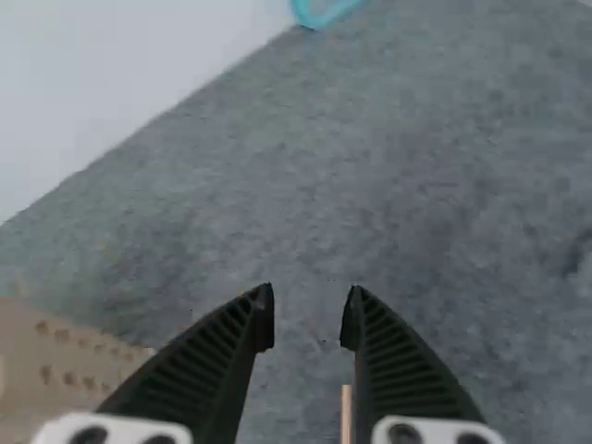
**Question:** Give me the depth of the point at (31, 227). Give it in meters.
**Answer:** Maybe 0.440 meters.

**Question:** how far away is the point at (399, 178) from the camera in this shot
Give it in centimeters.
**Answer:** It's 33.1 centimeters away.

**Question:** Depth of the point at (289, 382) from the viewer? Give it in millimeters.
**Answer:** 298 millimeters.

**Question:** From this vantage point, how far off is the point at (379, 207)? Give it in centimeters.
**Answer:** That's 32.6 centimeters.

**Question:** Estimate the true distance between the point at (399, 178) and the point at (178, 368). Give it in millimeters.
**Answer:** 271 millimeters

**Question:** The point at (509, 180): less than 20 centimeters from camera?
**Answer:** no

